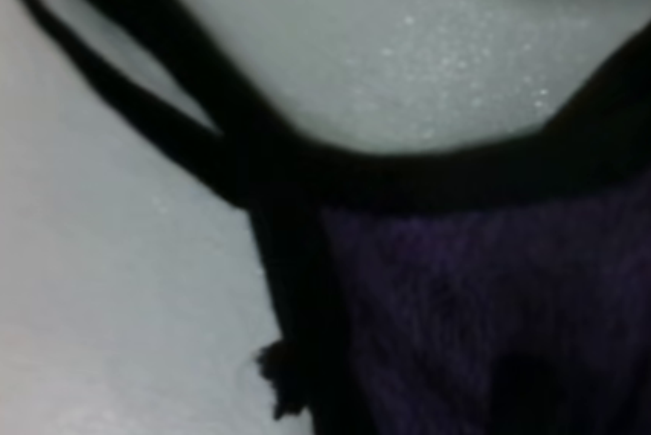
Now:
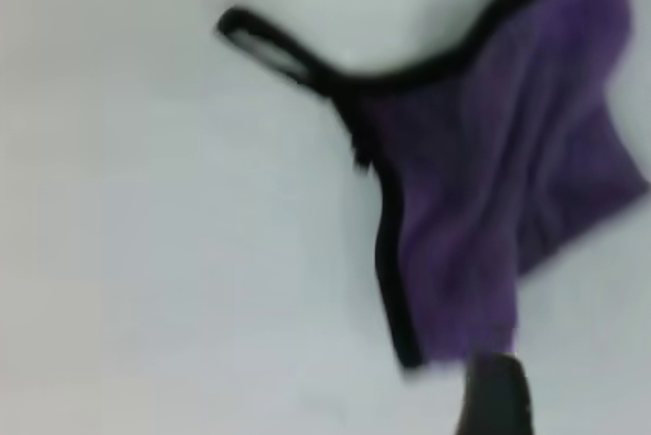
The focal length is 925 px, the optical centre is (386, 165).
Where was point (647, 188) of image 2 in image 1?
out of view
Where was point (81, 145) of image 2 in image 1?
out of view
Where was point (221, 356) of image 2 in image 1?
out of view
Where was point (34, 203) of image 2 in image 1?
out of view
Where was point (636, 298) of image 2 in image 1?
out of view
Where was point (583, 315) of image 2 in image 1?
out of view
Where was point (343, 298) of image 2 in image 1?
out of view
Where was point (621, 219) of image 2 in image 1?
out of view
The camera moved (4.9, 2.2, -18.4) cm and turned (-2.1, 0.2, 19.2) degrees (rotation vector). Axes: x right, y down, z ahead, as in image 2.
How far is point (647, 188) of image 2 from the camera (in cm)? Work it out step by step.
Same point in image 1: out of view, so can't triangulate
Depth by eye ≈ 32.0 cm
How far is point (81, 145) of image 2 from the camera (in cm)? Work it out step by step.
Same point in image 1: out of view, so can't triangulate
Depth by eye ≈ 32.0 cm
